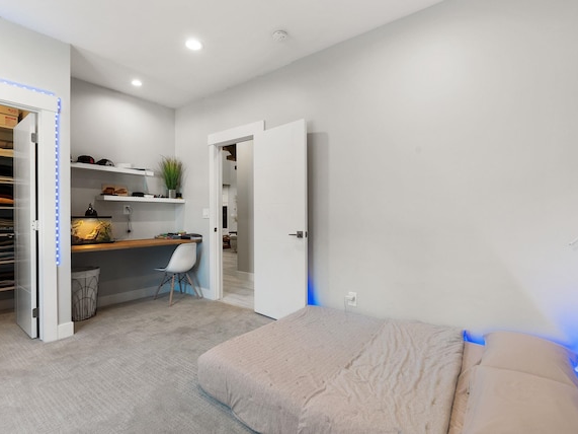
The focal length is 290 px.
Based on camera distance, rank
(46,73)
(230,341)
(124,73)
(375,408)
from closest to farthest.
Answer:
1. (375,408)
2. (230,341)
3. (46,73)
4. (124,73)

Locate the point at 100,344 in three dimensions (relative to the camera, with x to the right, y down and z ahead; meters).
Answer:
(-1.70, 1.14, 2.56)

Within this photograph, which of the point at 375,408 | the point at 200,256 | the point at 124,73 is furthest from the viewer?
the point at 200,256

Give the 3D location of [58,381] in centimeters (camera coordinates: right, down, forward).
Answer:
(-160, 114, 196)

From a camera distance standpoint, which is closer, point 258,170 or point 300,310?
point 300,310

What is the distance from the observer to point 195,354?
94.0 inches

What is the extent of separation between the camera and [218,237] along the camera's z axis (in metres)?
3.98

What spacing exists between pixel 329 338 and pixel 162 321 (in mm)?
1964

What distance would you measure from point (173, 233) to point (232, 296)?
1.32 meters

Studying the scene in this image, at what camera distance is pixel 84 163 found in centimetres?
336

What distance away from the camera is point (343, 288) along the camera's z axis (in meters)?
2.85

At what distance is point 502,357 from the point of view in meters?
1.57

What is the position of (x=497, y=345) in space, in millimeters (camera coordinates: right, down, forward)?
(1209, 745, 1731)

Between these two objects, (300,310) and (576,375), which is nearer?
(576,375)

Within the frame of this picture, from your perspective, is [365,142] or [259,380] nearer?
[259,380]

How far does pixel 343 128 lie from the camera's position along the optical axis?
9.27ft

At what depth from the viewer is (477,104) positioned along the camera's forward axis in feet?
7.15

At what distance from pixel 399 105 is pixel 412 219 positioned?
0.98m

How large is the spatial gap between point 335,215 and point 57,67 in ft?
9.91

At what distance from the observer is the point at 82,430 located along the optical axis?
151cm

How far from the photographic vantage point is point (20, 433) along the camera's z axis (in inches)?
58.5

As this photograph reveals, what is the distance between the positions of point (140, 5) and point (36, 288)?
265 centimetres

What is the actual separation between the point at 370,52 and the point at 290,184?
1405 mm
